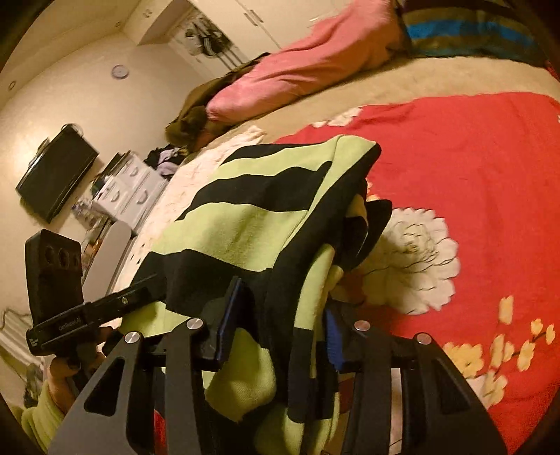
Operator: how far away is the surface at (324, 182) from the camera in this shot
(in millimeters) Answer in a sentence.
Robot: The surface at (324, 182) has a depth from the camera of 120 millimeters.
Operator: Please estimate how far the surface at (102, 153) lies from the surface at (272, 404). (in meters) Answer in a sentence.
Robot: The distance of the surface at (102, 153) from the surface at (272, 404) is about 2.251 meters.
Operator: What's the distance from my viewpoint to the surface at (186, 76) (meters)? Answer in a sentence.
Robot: The camera sees the surface at (186, 76) at a depth of 2.323 meters.
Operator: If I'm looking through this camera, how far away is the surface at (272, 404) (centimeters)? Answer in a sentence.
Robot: From the lens, the surface at (272, 404) is about 8.1 centimeters away.
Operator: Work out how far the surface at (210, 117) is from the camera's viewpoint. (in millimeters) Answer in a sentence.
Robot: Relative to the camera, the surface at (210, 117) sits at a depth of 892 millimeters.
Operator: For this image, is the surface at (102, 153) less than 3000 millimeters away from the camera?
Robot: yes
